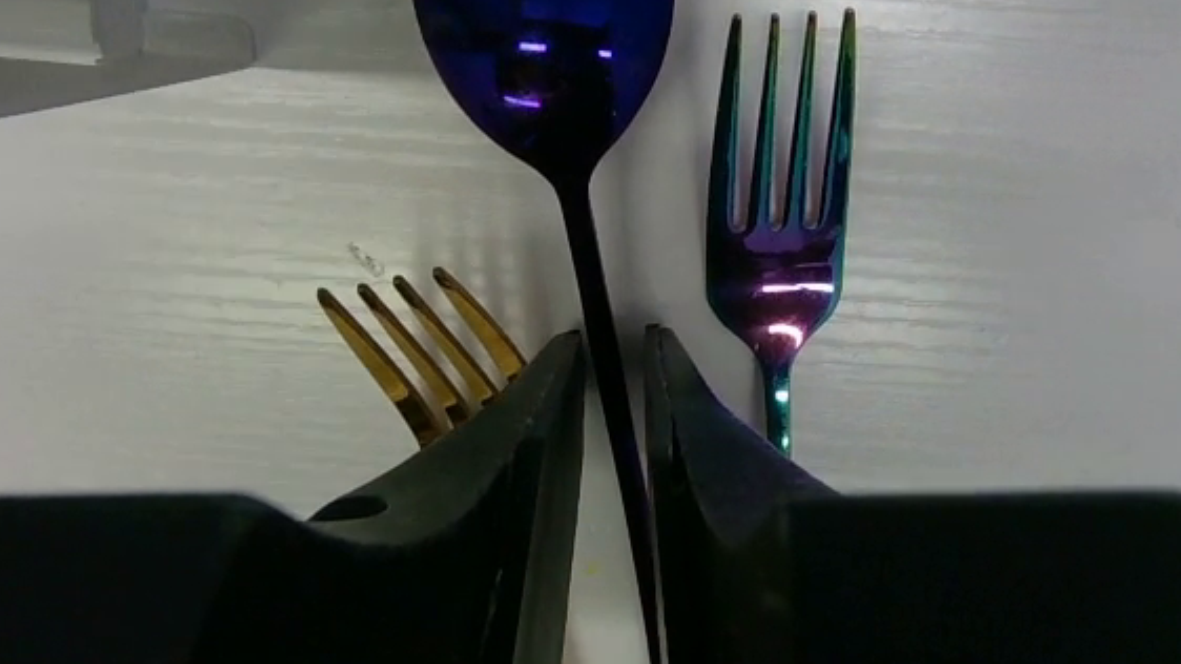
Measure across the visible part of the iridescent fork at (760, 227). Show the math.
Real size ≈ 2.3 cm
Edges: (706, 224), (843, 233)
Size in the image = √((843 - 706)² + (233 - 224)²) = 137 px
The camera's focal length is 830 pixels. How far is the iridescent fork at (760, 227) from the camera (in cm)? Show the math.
Depth = focal length × real size / size in the image = 830 × 2.3 / 137 = 13.9 cm
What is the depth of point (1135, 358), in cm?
15.0
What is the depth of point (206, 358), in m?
0.153
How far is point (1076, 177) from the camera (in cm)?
14.1
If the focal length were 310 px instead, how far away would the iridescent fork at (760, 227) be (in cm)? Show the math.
Depth = focal length × real size / size in the image = 310 × 2.3 / 137 = 5.2 cm
